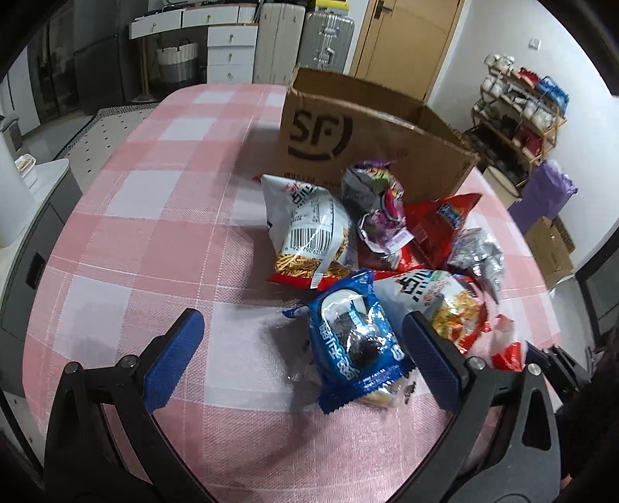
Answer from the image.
<question>Is the open cardboard box near (348, 135) or is the blue cookie packet near (356, 348) the farther one from the camera? Answer in a sentence.</question>
<answer>It's the open cardboard box.</answer>
<question>Is pixel (162, 278) or is the pink checked table near (174, 231) the farther one from the camera? Answer in a sentence.</question>
<answer>It's the pink checked table near (174, 231).</answer>
<question>Is pixel (248, 274) or is pixel (257, 212) the farther one from the camera? Answer in a sentence.</question>
<answer>It's pixel (257, 212).</answer>
<question>Is pixel (287, 212) or is pixel (164, 235) the farther one from the camera? Answer in a sentence.</question>
<answer>It's pixel (164, 235).</answer>
<question>Is pixel (421, 169) or is pixel (243, 302) the farther one from the camera? Answer in a sentence.</question>
<answer>It's pixel (421, 169).</answer>
<question>how far between pixel (164, 235) and the pink checked table near (174, 231)
Tell me briefly.</question>
<answer>Just about 1.2 cm.</answer>
